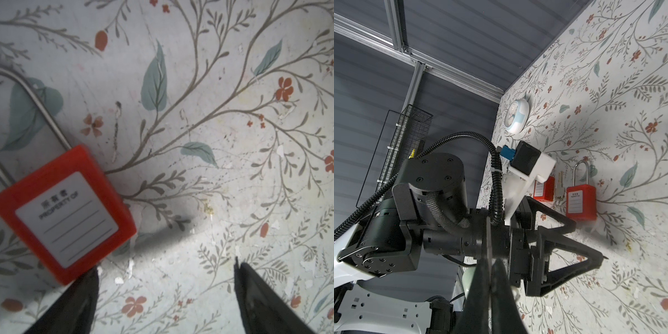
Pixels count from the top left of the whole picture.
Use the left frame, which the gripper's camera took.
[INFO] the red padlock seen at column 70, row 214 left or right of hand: Left.
